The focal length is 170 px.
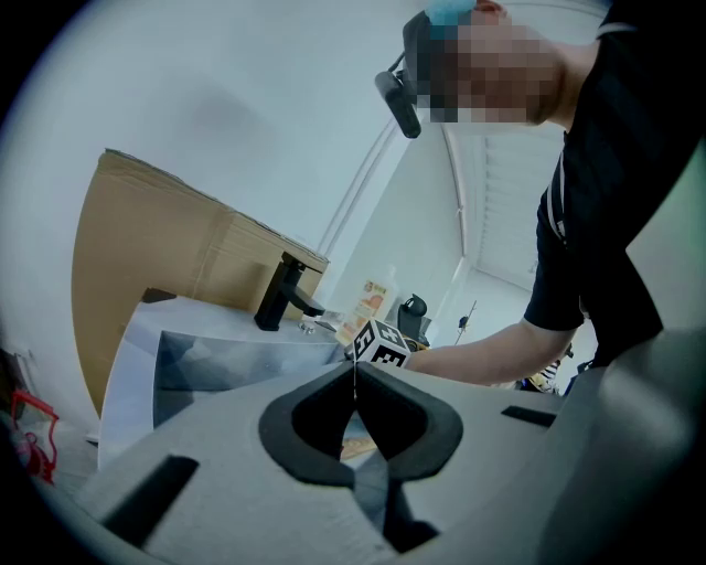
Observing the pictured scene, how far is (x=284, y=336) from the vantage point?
13.74 inches

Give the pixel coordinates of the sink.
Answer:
(199, 353)

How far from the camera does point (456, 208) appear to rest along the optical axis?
2.209m

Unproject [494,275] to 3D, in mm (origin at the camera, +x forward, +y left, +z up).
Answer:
(3632, -3769, 136)

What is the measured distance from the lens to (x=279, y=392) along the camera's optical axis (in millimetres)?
66

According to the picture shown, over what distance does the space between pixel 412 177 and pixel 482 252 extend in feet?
12.216

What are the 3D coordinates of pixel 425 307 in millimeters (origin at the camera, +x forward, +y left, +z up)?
(1611, -742, -276)

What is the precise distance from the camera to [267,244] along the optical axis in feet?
1.191

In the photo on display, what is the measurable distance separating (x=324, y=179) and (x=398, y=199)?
85.8 centimetres

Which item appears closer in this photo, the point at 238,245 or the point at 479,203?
the point at 238,245

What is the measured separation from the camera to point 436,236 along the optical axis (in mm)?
1898

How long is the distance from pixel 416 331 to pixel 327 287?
1.256 m

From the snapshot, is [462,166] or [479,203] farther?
[479,203]

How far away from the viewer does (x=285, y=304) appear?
340 mm

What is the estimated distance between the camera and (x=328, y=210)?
0.485 metres

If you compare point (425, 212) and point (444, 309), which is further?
point (444, 309)

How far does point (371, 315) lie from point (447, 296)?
376.2 cm

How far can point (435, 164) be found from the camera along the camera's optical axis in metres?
1.359
